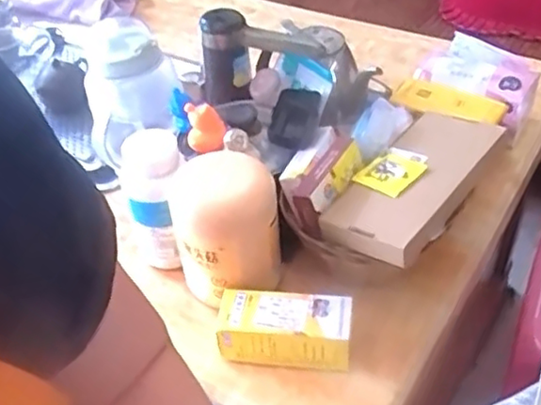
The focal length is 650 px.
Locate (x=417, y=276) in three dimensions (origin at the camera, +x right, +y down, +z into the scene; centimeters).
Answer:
(16.9, 8.6, 74.5)

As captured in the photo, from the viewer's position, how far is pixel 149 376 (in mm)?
352

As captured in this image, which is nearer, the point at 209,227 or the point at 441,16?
the point at 209,227

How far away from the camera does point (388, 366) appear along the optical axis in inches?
26.43

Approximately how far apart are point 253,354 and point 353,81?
432 mm

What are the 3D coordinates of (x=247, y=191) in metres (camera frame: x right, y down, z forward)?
(-0.022, -0.011, 0.644)

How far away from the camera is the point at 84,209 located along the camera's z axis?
30.5cm

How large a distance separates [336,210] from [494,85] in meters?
0.368

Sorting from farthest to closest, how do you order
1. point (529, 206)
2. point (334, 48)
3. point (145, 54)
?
point (529, 206)
point (334, 48)
point (145, 54)

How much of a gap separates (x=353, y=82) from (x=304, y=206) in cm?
30.2

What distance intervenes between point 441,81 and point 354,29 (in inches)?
13.77

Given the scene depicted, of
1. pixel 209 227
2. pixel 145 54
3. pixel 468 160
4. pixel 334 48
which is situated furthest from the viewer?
pixel 334 48

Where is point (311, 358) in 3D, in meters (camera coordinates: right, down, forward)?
(0.042, 0.158, 0.651)

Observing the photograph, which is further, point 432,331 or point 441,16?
point 441,16

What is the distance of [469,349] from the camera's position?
1.371m

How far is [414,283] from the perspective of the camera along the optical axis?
73.8 cm

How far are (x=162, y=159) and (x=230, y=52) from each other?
0.218m

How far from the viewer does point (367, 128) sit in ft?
2.475

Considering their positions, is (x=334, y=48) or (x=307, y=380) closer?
(x=307, y=380)

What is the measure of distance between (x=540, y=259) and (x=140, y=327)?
32.25 inches

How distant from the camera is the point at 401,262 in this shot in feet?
2.047

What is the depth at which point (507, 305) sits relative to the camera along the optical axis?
1.379 metres

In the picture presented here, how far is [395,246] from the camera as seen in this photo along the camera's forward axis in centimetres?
62.1
